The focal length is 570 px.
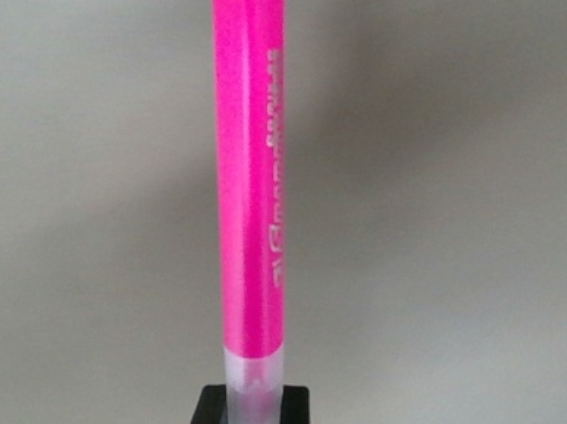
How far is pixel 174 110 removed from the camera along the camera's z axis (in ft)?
0.839

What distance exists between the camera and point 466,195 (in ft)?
0.922

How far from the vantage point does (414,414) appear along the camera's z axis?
0.353 m

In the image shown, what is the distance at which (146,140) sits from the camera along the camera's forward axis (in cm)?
26.2

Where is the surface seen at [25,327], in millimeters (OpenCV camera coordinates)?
(-140, 63, 311)

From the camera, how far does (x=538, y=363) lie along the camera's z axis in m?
0.336

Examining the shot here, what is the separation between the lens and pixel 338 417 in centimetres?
35.2

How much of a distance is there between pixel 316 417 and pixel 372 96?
0.204 metres

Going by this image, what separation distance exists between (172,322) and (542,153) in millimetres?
209

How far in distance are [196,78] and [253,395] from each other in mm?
155

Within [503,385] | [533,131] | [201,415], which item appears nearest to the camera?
[201,415]

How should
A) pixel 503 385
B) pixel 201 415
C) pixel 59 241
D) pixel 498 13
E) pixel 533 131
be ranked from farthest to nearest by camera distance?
pixel 503 385
pixel 59 241
pixel 533 131
pixel 498 13
pixel 201 415

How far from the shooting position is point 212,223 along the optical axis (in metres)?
0.284

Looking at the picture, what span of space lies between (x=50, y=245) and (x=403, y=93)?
7.39 inches

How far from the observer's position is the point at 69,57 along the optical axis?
24.3 cm

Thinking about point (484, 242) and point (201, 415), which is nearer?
point (201, 415)

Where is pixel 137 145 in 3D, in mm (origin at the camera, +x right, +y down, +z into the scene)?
(-67, -31, 263)

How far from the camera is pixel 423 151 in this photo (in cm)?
26.9

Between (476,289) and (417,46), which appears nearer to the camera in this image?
(417,46)

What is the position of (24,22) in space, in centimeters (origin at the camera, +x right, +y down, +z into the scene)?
(-10.8, -7.9, 23.5)

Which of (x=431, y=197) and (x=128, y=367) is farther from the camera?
(x=128, y=367)

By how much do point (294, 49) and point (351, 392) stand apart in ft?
0.679

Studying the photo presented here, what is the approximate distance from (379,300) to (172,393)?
0.135 metres
